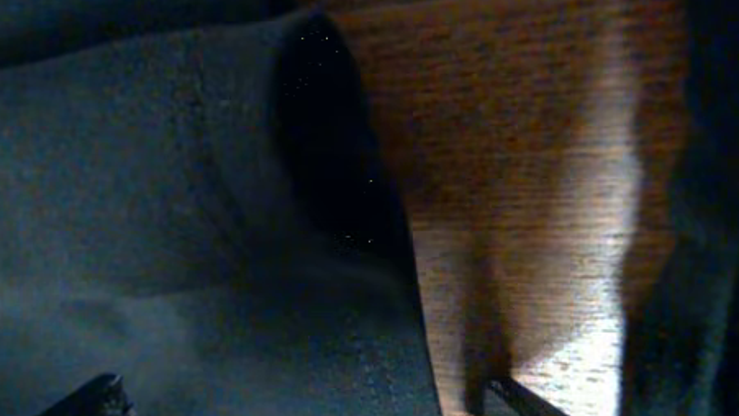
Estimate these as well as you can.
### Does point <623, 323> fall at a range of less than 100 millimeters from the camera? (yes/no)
yes

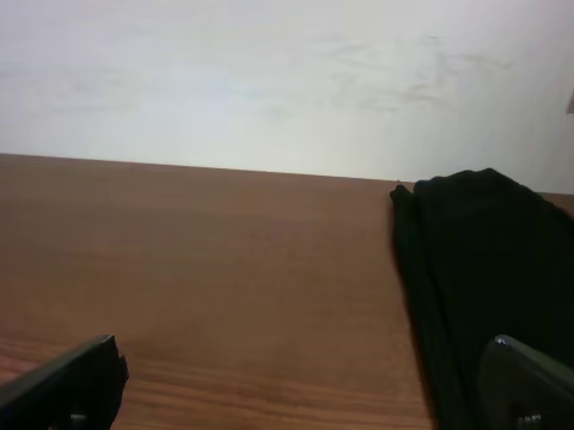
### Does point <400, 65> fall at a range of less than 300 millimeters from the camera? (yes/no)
no

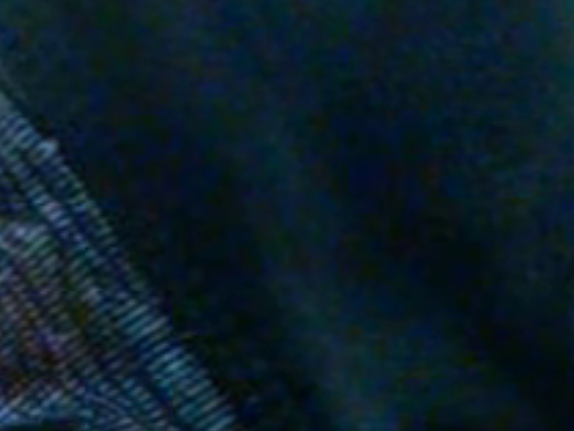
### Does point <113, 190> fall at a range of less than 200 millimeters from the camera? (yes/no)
yes

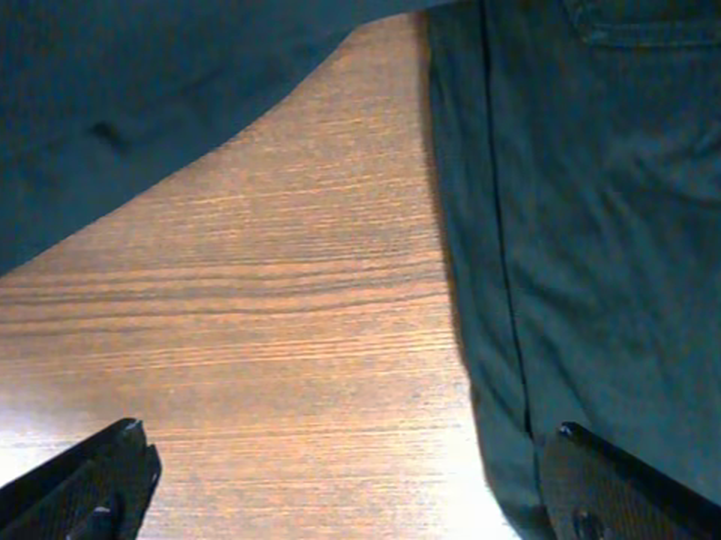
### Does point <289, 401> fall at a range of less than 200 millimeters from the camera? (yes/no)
no

